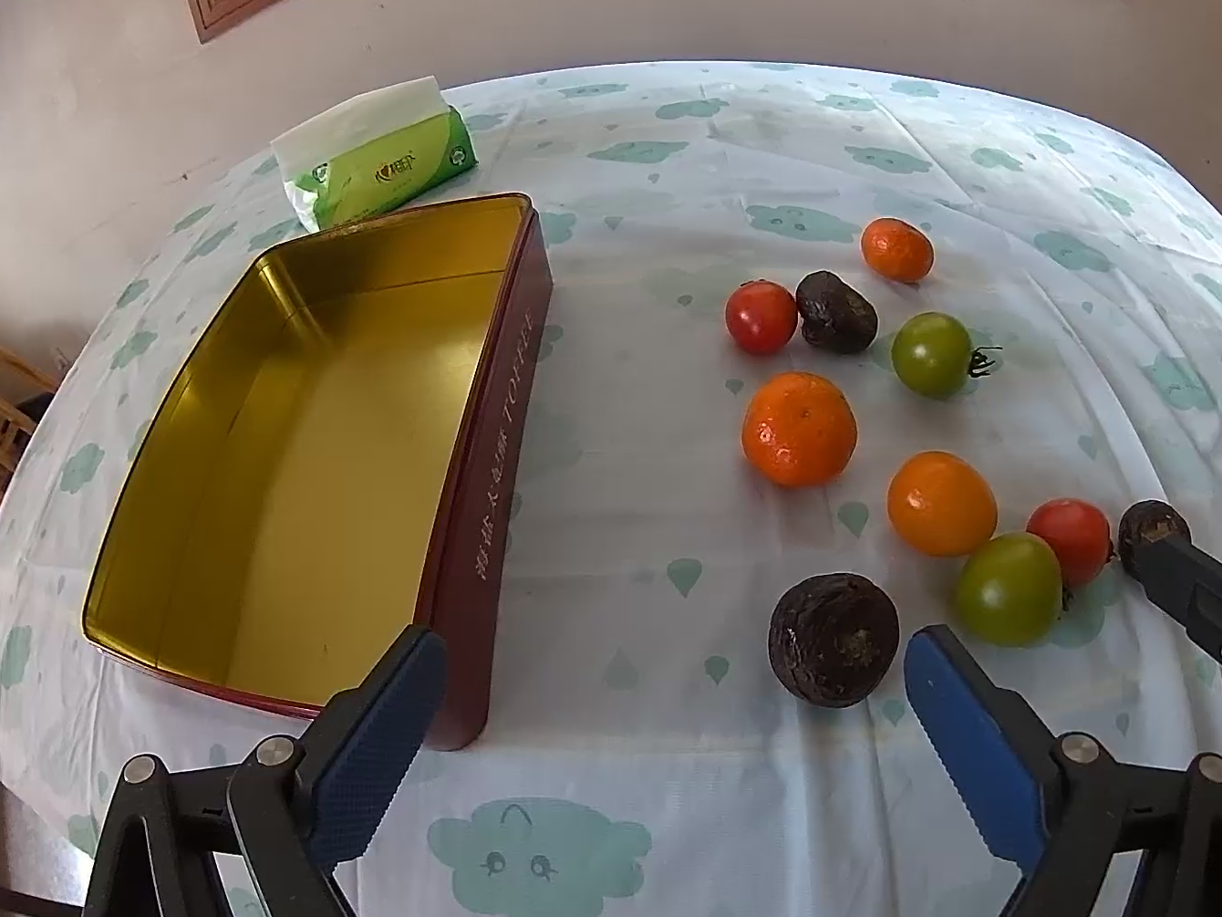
Q1. Express, in the camera's frame, the shift needed to bring the red tomato at pixel (763,308) to the location of the dark brown fruit at pixel (834,630): left/right, up/down, forward/back.
(A) right: 8 millimeters, up: 110 millimeters, back: 76 millimeters
(B) right: 8 millimeters, down: 110 millimeters, back: 76 millimeters
A1. B

Q2. For the red tomato at pixel (763,308) to end up at the green tomato at pixel (1007,592), does it shift right or left?
(A) right
(B) left
A2. A

Q3. Would a robot that picked up the red tomato at pixel (763,308) and carried it to the green tomato at pixel (1007,592) need to move it farther from the camera or closer to the camera?
(A) farther
(B) closer
A3. B

Q4. Does the red tomato at pixel (763,308) have a width above 70 millimeters?
(A) Yes
(B) No
A4. B

Q5. Which direction on screen, down or up, brings the green tomato at pixel (1007,592) to the red tomato at pixel (763,308)?
(A) down
(B) up
A5. B

